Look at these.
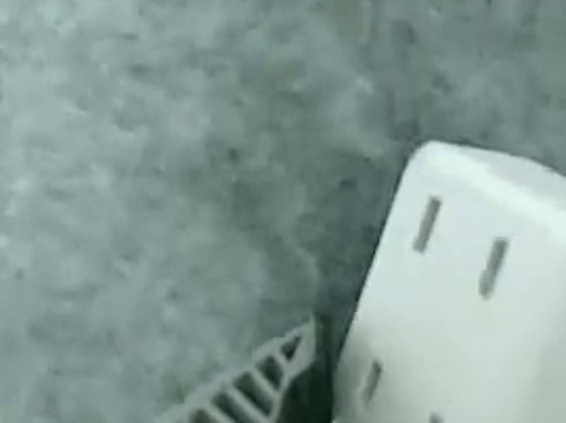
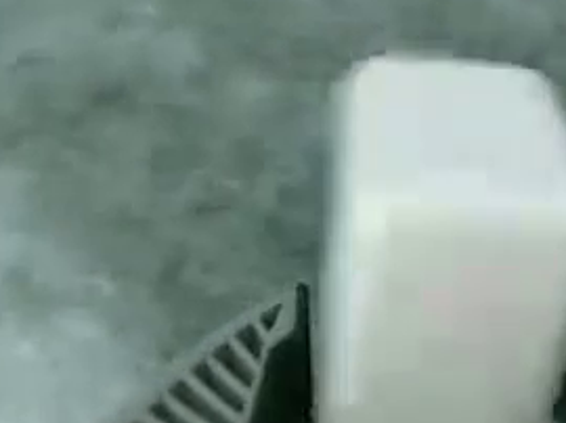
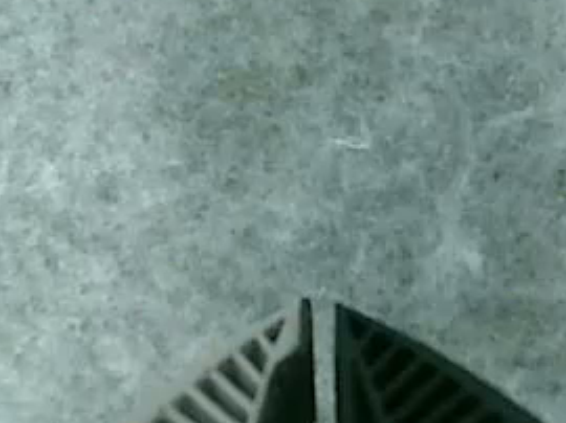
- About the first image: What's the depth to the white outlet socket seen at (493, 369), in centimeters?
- I'd say 9.7 centimeters.
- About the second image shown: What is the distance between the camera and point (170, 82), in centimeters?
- Somewhere near 12.1 centimeters.
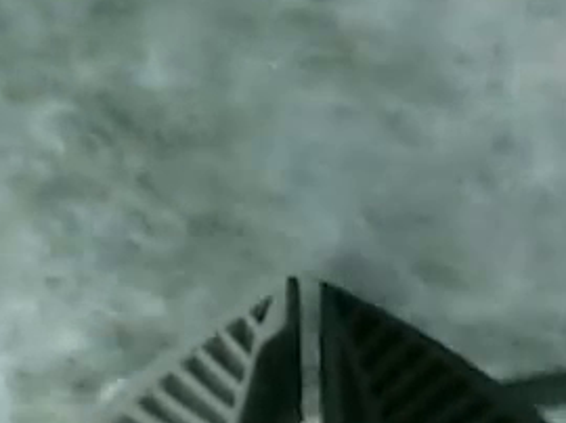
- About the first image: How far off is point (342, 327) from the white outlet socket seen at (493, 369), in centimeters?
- roughly 3.2 centimeters
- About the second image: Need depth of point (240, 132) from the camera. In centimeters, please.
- About 12.1 centimeters from the camera.
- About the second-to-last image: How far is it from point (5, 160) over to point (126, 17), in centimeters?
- roughly 2.9 centimeters
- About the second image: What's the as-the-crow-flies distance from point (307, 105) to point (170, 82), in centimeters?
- I'd say 1.7 centimeters.
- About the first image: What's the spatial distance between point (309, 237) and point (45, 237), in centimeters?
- Roughly 3.2 centimeters.
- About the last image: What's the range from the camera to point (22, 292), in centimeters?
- Point (22, 292) sits about 13.6 centimeters away.
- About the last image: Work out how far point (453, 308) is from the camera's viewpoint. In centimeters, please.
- Depth: 13.0 centimeters.
